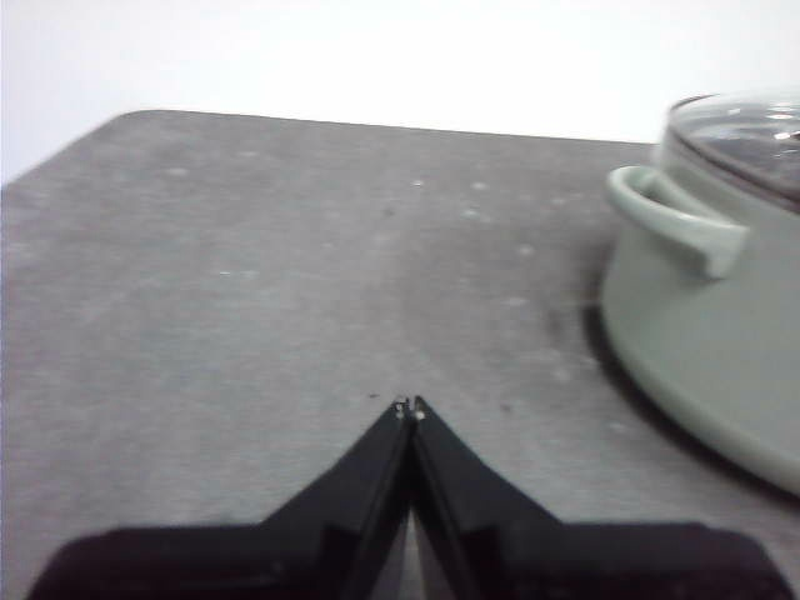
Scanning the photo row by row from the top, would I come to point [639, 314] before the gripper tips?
yes
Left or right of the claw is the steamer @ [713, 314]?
right
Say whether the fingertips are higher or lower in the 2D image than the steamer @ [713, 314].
lower
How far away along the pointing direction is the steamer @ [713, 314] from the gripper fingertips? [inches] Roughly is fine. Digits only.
5
